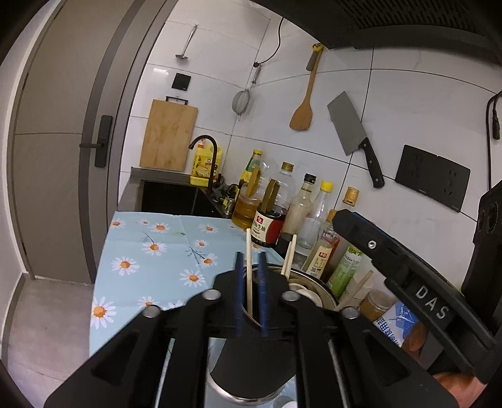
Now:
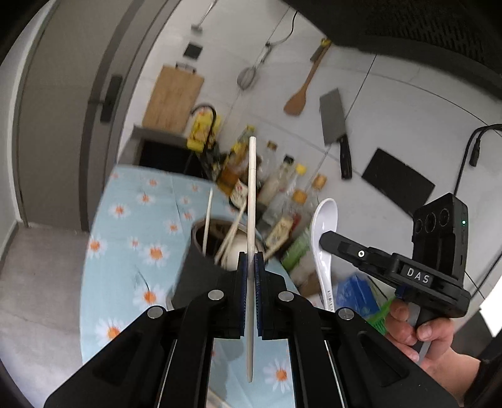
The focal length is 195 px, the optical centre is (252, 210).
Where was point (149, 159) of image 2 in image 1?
[152, 203]
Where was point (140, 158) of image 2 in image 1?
[142, 203]
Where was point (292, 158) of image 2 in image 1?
[313, 176]
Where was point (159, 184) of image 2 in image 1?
[168, 228]
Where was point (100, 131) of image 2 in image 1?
[96, 176]
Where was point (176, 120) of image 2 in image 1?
[175, 156]
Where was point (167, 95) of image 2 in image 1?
[161, 131]
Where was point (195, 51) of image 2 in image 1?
[183, 80]
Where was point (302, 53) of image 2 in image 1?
[294, 66]
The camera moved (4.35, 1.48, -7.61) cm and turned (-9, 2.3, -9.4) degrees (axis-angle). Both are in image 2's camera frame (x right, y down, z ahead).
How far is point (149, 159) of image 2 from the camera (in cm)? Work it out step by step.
Match in image 1: (152, 203)
Lens distortion: too large to triangulate
Depth by eye ≈ 95.2 cm
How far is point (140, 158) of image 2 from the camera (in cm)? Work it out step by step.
Match in image 1: (142, 203)
Lens distortion: too large to triangulate
Depth by eye ≈ 69.5 cm
